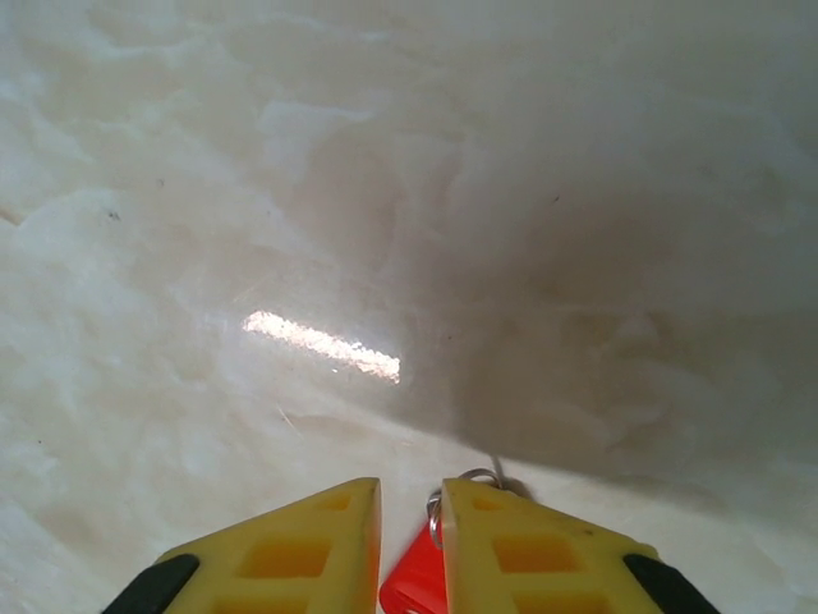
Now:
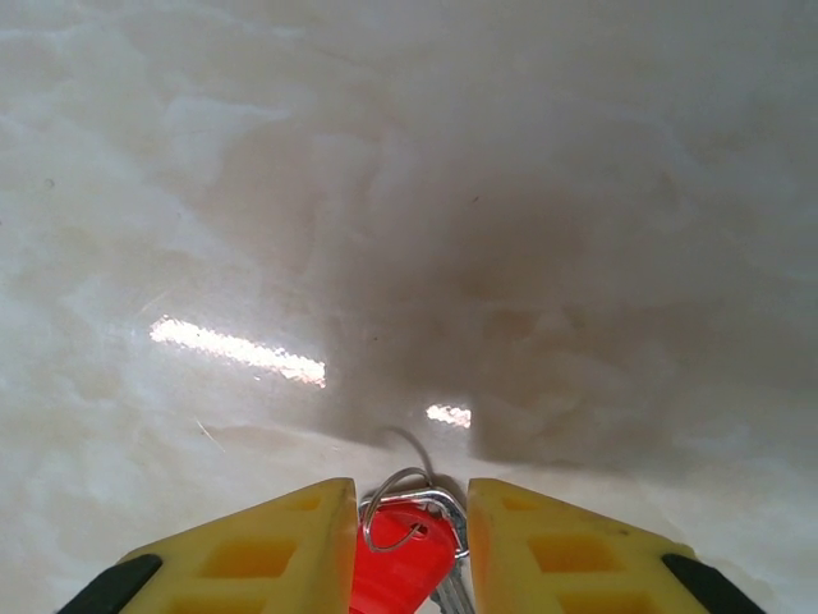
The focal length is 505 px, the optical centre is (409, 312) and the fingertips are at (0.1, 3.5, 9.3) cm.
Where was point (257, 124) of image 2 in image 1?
[342, 126]
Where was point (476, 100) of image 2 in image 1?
[561, 98]
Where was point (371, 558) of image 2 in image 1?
[436, 554]
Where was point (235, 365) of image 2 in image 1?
[315, 356]
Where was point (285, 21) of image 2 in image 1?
[372, 25]
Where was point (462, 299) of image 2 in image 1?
[537, 301]
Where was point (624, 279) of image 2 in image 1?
[718, 285]
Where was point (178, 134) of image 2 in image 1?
[270, 137]
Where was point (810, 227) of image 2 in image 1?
out of view
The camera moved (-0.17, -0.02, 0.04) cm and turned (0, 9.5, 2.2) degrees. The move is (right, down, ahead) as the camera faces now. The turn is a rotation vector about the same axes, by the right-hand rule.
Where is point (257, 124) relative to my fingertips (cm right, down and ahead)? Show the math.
Match in image 1: (342, 126)
Lens distortion: small
With the camera's turn undone = (342, 126) rotated by (0, -9.5, -2.2) degrees = (247, 123)
Disparity in x = 247 - 257 = -10 px
Pixels from centre = 247 - 409 = -162 px
Depth = (focal length * move right - pixels from centre * move ahead) / disparity = (505 * (-0.17) - (-162) * 0.04) / (-10) = (-85.85 - (-6.48)) / (-10) = -79.37 / (-10) = 7.9 cm
Right of the camera = (x - centre x) * depth / focal length = (257 - 409) * 7.9 / 505 = -2.4 cm
Down from the camera = (y - centre y) * depth / focal length = (124 - 312) * 7.9 / 505 = -2.9 cm
Offset = (right, down, depth) - fingertips = (-2.4, -2.9, 7.9) - (0.1, 3.5, 9.3) = (-2.5, -6.4, -1.4) cm
If I closed now, would that point be between the fingertips? no
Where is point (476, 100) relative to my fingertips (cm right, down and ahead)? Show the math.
Match in image 1: (561, 98)
Lens distortion: small, but the shift is too small to rely on once the turn is undone
Estimated depth: about 8.0 cm
Right of the camera = (x - centre x) * depth / focal length = (476 - 409) * 8.0 / 505 = 1.1 cm
Down from the camera = (y - centre y) * depth / focal length = (100 - 312) * 8.0 / 505 = -3.4 cm
Offset = (right, down, depth) - fingertips = (1.1, -3.4, 8.0) - (0.1, 3.5, 9.3) = (1.0, -6.9, -1.3) cm
If I closed now, would that point be between the fingertips? no
